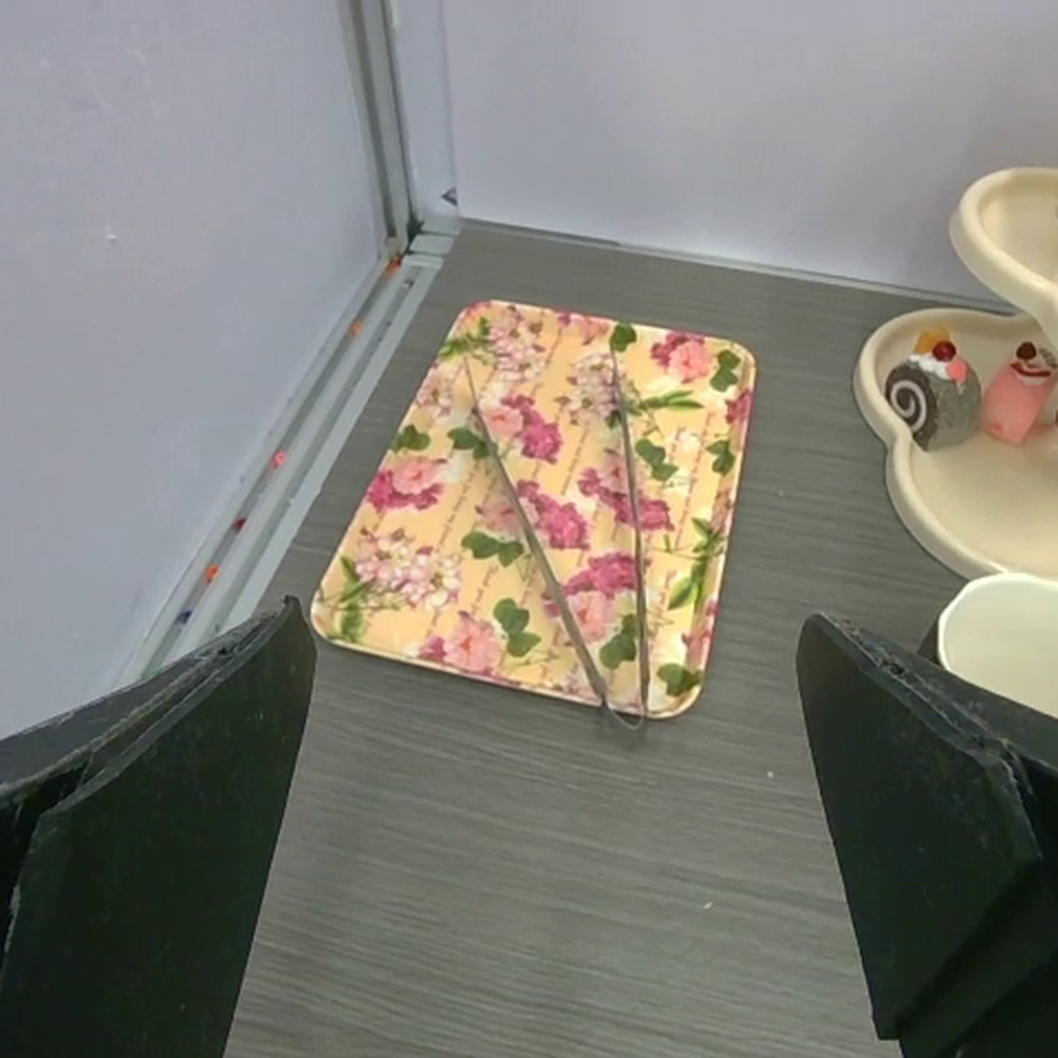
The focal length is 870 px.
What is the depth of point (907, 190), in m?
0.64
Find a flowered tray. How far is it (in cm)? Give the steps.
Pixel: (433, 583)
Opposite edges: (382, 464), (728, 537)
Size in pixels = sqrt((728 - 382)**2 + (537 - 464)**2) = 354 px
Real size ~ 21.7 cm
Depth = focal length * real size / size in pixels = 870 * 21.7 / 354 = 53.3 cm
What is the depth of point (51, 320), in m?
0.40
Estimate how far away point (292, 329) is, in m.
0.62
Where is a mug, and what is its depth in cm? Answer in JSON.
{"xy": [1021, 638], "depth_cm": 37.1}
